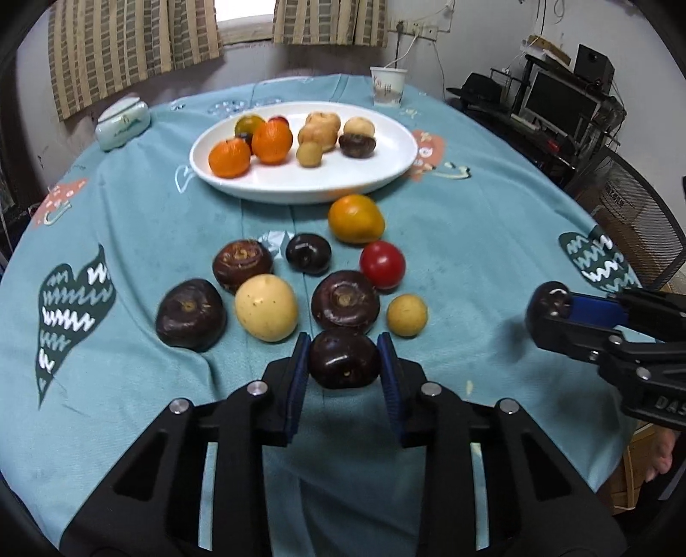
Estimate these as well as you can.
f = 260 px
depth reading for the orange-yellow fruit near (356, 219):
0.18 metres.
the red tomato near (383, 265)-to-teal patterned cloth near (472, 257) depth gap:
0.04 metres.
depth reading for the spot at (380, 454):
0.11 metres.
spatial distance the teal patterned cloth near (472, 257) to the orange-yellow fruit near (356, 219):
0.10 metres.
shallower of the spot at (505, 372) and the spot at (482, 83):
The spot at (505, 372).
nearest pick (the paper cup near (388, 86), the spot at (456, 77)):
The paper cup near (388, 86).
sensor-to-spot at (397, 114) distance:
0.40 metres.
